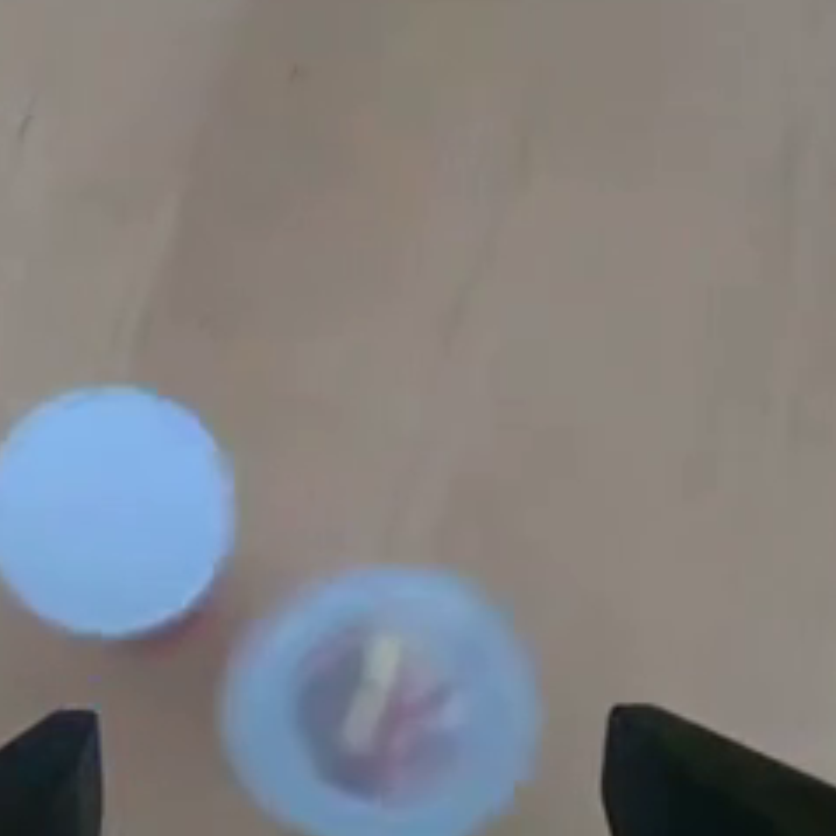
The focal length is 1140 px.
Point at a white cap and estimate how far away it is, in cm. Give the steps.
Pixel: (110, 501)
Edges: (20, 423), (199, 601)
Apparent span = √((199 - 20)² + (601 - 423)²) = 252 px
Physical span ≈ 2.7 cm
Depth = focal length · physical span / apparent span = 1140 · 2.7 / 252 = 12.2 cm
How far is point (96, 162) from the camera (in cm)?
18.8
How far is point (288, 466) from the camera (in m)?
0.184
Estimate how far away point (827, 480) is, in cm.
18.8
